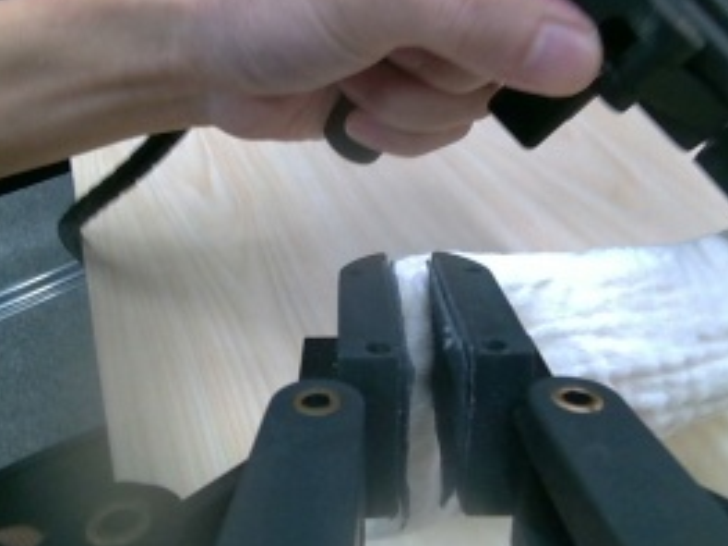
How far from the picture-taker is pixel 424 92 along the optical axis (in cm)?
16.1

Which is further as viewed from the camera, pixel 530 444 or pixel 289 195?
pixel 289 195

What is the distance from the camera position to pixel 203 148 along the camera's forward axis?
1.181ft

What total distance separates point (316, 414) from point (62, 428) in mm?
1130

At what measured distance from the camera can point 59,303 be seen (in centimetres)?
125.8

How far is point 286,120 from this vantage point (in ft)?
0.613

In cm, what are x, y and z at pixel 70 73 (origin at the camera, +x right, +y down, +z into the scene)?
(-9.1, -6.2, 18.4)

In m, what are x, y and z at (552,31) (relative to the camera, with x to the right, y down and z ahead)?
(0.035, -0.044, 0.111)

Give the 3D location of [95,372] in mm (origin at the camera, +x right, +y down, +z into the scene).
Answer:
(-503, 187, 1115)

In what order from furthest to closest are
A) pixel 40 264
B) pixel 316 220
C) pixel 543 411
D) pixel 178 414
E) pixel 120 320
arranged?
pixel 40 264
pixel 316 220
pixel 120 320
pixel 178 414
pixel 543 411

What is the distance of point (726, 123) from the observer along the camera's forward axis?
0.123 metres

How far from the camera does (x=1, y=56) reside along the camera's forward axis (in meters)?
0.186

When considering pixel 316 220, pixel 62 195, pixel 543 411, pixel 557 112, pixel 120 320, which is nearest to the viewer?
pixel 543 411

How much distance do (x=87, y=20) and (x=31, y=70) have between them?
27 mm

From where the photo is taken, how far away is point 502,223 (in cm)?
27.9

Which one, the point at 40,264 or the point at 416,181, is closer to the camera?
the point at 416,181

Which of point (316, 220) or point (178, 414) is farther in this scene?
point (316, 220)

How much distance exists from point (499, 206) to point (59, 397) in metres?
1.045

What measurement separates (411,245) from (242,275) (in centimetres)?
8.0

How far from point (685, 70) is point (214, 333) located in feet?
0.657

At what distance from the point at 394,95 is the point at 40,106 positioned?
0.382 ft

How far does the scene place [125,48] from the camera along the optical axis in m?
0.175

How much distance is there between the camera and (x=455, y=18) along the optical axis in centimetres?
11.6
